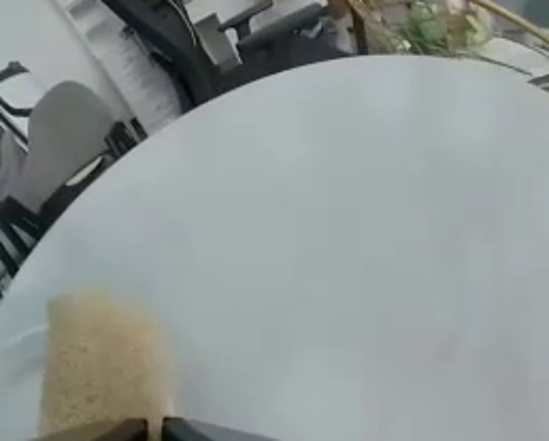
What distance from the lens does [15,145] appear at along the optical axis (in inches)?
39.35

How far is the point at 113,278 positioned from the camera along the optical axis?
23.8 centimetres

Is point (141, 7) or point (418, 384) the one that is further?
point (141, 7)

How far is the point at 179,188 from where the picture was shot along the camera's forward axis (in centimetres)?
28.9

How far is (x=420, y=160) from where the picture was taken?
0.214 m

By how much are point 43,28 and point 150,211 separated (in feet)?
10.225

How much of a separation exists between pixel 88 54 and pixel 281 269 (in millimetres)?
3149

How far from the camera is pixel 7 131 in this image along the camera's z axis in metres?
1.028

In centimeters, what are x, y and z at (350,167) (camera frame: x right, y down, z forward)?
(5.2, -3.6, 23.4)

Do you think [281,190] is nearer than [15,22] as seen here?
Yes

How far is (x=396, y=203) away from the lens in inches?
7.84

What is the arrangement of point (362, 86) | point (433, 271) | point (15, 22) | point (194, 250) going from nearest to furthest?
point (433, 271) < point (194, 250) < point (362, 86) < point (15, 22)

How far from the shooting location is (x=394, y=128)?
0.791ft

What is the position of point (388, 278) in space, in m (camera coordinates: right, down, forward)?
(0.059, 0.028, 0.169)

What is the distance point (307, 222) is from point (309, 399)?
4.31 inches

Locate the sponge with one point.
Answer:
[98,356]

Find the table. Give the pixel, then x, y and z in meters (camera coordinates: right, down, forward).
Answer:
(435, 267), at (0.080, 0.021, 0.163)

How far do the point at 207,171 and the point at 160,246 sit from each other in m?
0.085

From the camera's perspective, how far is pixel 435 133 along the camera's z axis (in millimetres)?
223
